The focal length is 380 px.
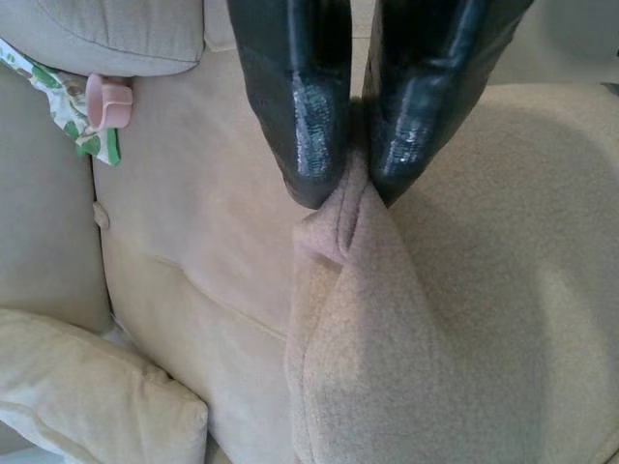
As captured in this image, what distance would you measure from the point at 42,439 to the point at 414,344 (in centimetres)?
78.3

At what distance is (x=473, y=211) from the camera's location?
4.32 inches

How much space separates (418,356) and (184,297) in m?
0.488

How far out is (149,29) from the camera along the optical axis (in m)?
0.358

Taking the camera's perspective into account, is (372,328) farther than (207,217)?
No

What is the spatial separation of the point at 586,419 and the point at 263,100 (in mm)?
130

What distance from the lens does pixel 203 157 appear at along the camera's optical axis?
42.1cm

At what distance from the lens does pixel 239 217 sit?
401mm

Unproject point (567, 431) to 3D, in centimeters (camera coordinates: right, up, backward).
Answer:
(7.6, -5.7, -11.4)

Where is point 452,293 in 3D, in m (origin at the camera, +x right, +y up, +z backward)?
(0.037, -0.014, -0.101)

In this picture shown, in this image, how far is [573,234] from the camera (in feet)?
0.386

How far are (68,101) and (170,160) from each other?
265 mm

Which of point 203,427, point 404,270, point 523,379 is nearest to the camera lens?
point 404,270

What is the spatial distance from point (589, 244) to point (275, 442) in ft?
1.356

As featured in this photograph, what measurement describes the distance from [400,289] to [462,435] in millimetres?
41

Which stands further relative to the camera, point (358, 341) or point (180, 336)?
point (180, 336)

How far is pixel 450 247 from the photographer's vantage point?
0.105 m

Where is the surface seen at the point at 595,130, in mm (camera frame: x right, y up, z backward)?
(97, 37, -131)

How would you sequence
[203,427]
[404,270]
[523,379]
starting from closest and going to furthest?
[404,270] < [523,379] < [203,427]

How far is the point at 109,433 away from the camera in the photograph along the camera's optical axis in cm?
56.0

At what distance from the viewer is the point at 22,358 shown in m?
0.655

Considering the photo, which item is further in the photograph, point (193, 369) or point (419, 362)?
point (193, 369)

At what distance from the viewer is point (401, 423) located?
0.088 meters
